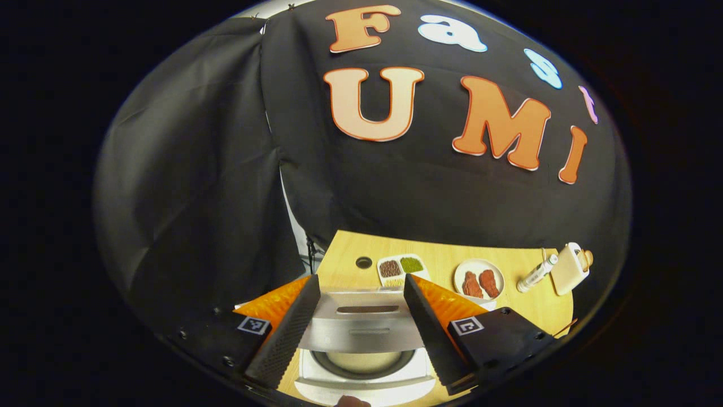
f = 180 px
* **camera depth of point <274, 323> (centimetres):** 7.0
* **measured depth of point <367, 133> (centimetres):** 57.3
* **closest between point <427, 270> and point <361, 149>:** point <427, 270>
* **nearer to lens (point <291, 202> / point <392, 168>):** point <392, 168>
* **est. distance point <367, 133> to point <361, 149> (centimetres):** 7.0
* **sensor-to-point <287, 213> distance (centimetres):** 93.2
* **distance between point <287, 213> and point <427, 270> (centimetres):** 76.2
